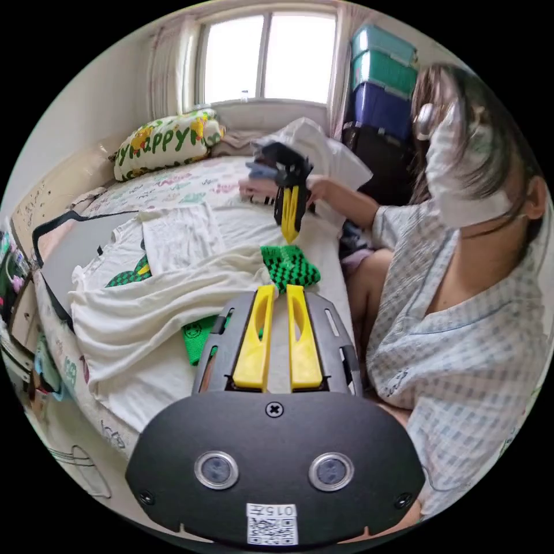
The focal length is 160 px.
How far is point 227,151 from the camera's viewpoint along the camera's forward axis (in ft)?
3.70

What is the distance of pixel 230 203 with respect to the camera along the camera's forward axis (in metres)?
0.53

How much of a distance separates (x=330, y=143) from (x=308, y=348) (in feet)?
2.35

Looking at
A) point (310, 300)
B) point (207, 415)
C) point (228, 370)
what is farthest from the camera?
point (310, 300)

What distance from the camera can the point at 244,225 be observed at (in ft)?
1.38

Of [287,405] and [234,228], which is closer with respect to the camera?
[287,405]

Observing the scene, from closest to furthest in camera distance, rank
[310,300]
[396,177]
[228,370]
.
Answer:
[228,370]
[310,300]
[396,177]

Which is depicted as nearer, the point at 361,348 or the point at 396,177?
the point at 361,348

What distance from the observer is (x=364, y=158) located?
787 millimetres

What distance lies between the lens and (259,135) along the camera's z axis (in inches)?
42.02

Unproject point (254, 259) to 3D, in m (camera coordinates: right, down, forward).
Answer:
(-0.045, -0.039, 0.291)

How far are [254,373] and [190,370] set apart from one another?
0.19 meters

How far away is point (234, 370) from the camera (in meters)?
0.06

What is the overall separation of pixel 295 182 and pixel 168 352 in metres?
0.38

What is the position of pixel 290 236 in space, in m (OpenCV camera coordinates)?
(0.024, -0.090, 0.322)

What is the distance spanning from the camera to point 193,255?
1.090 feet

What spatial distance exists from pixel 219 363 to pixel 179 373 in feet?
0.63

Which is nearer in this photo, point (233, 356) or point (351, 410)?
point (351, 410)

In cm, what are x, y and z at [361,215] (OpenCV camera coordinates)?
(25.6, -20.3, 43.9)

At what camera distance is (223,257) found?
0.28 metres

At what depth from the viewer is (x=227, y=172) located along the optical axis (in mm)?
780

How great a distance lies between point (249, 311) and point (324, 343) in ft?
0.15

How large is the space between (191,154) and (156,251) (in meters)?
1.27
